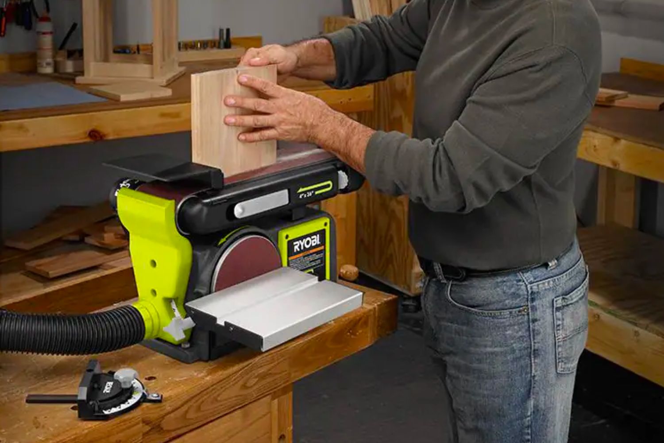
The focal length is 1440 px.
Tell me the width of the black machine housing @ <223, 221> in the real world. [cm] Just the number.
46
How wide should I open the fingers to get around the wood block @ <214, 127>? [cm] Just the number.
17
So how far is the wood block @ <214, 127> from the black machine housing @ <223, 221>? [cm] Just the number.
19
